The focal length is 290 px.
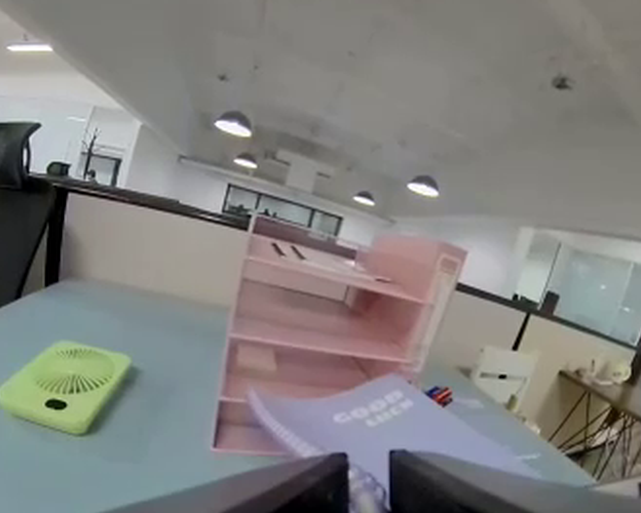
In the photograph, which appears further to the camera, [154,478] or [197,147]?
[197,147]

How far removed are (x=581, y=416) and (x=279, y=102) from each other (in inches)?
232.96

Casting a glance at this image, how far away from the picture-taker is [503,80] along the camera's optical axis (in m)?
2.950

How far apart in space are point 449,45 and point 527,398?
3565 mm

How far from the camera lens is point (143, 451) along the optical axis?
26.0 cm

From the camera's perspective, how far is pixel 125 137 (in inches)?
180.05

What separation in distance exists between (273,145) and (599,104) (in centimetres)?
583.9

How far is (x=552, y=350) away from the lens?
120.5 cm

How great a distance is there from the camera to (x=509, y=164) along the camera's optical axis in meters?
3.998

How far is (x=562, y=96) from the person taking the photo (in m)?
2.653

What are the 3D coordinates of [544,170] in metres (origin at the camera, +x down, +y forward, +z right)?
(-1.317, 3.385, 3.029)

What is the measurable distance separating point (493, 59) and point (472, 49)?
265 millimetres

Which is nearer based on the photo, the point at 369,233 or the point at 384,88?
the point at 384,88

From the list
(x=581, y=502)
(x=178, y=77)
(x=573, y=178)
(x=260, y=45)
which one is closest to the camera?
(x=581, y=502)

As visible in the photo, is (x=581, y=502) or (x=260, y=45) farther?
(x=260, y=45)

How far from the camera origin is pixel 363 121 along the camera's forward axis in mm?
5068

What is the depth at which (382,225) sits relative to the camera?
780.5cm

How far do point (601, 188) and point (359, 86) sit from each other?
11.531ft

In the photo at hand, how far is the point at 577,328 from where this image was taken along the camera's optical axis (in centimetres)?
127.3

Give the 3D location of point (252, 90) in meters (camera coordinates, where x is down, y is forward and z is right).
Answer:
(-2.909, 4.938, -1.215)

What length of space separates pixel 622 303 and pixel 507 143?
3.222 metres

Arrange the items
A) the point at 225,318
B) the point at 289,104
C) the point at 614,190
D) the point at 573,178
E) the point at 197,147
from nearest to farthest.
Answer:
the point at 225,318
the point at 614,190
the point at 573,178
the point at 289,104
the point at 197,147

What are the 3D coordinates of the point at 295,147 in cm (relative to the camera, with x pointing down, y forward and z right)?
(-243.4, 651.9, -58.1)
